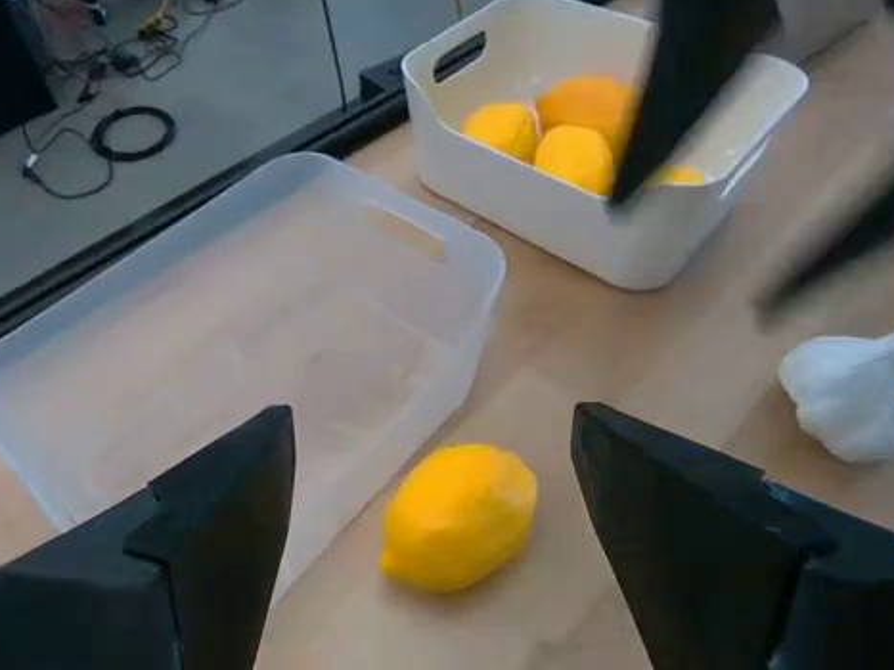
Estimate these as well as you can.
Input: Suppose you stand behind the camera facing the same way. Which shoulder, left or right, is the garlic bulb closer to?
Output: right
Input: If the yellow lemon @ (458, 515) were nudged slightly to the left in the image, would the gap between it and the garlic bulb in the photo shrink?
Output: no
